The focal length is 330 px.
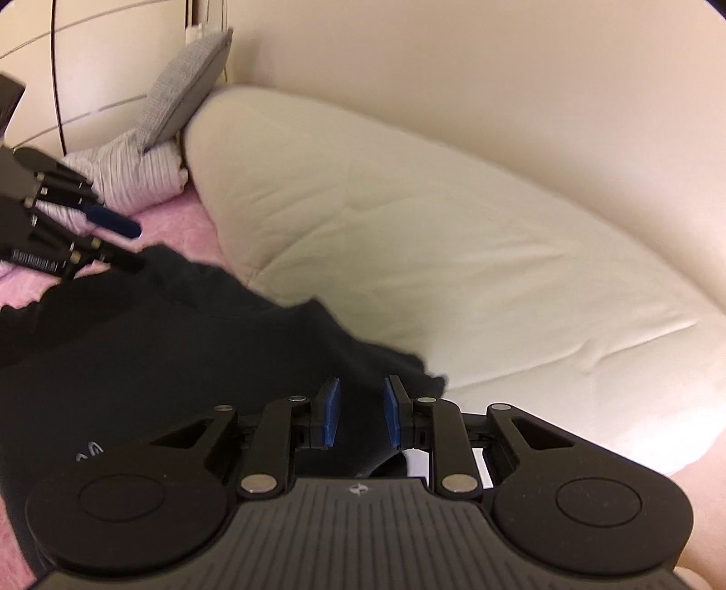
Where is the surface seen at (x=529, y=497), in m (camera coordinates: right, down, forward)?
(0.030, 0.032, 0.048)

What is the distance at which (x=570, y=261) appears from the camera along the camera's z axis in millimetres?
219

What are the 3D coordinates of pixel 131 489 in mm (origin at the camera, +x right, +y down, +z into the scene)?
(-42, 32, 45)

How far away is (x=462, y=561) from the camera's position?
3.7 centimetres

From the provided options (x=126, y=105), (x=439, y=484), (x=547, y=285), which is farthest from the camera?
(x=126, y=105)

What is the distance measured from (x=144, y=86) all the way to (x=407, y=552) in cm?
211.2

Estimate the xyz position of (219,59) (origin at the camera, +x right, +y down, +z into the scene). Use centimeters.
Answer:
(-37.7, -68.3, 66.4)

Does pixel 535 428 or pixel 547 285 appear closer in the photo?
pixel 535 428

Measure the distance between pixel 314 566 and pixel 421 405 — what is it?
62mm

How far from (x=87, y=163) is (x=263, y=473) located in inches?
40.77

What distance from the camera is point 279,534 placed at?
1.67 inches

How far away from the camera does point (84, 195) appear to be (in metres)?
0.244

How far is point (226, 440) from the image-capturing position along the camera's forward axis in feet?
0.237

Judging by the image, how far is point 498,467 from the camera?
0.072 m

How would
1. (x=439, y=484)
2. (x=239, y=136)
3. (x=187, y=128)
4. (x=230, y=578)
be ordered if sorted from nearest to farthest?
1. (x=230, y=578)
2. (x=439, y=484)
3. (x=239, y=136)
4. (x=187, y=128)

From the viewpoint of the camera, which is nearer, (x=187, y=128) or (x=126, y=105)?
(x=187, y=128)

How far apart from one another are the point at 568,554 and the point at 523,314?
0.206 metres

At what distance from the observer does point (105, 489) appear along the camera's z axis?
0.043 meters

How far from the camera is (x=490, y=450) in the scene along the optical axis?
79 mm

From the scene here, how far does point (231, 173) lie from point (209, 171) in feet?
0.438

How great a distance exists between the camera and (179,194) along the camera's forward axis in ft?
2.493

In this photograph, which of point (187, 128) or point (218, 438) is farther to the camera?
point (187, 128)

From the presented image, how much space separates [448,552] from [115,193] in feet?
3.093
